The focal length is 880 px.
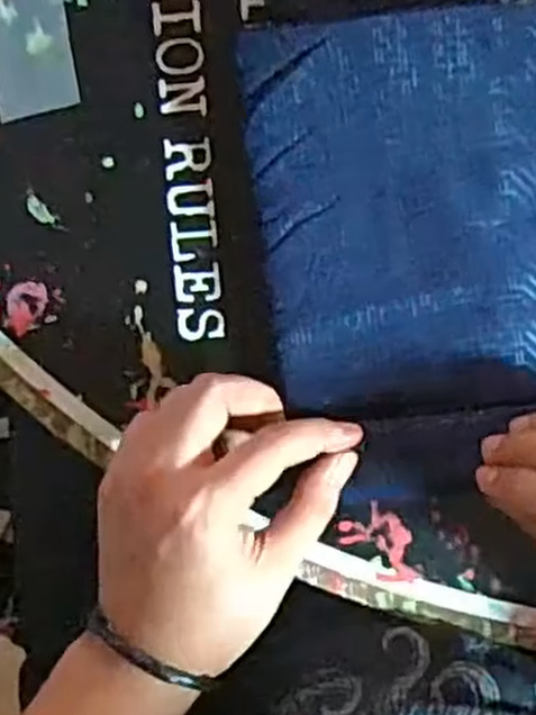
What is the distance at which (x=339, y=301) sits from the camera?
39.6 cm

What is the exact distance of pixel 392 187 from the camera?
385 mm

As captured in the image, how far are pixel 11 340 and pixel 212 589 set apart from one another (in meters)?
0.16

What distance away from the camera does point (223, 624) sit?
1.215ft

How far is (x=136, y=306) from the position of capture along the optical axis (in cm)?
42.5

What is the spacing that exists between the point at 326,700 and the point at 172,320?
0.619ft

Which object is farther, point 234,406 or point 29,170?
point 29,170

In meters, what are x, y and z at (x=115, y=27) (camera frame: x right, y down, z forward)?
(-0.071, -0.153, 0.418)

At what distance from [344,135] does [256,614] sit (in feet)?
0.69

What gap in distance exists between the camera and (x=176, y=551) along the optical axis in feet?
1.16

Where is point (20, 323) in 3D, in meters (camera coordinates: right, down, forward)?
(-0.119, -0.016, 0.430)

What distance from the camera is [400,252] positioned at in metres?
0.39

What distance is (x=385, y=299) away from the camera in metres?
0.39

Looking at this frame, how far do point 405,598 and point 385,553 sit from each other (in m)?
0.02

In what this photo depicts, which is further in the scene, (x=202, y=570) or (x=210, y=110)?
(x=210, y=110)

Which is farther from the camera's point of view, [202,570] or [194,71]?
[194,71]

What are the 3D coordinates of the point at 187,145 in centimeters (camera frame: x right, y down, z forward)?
(-3.8, -9.9, 41.8)

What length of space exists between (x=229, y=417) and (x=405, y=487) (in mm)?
95

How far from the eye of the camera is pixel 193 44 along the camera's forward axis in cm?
41.3

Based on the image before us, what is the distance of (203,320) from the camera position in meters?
0.42

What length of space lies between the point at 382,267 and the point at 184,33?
0.469 feet
